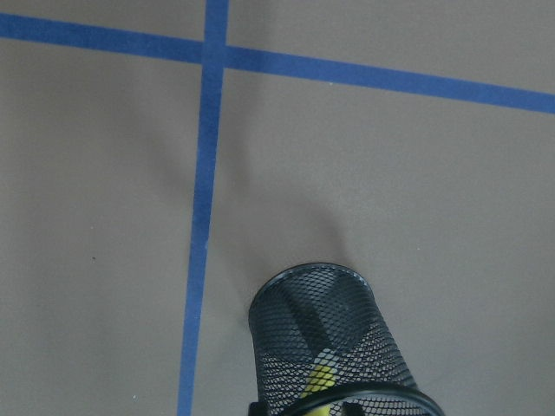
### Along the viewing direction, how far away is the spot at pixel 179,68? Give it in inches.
7.4in

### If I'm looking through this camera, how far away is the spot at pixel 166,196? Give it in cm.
21.5cm

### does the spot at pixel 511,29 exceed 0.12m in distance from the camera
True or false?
True

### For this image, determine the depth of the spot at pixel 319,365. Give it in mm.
191mm

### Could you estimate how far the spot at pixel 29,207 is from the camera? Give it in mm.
209mm

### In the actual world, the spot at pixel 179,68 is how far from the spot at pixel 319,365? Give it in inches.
6.1in

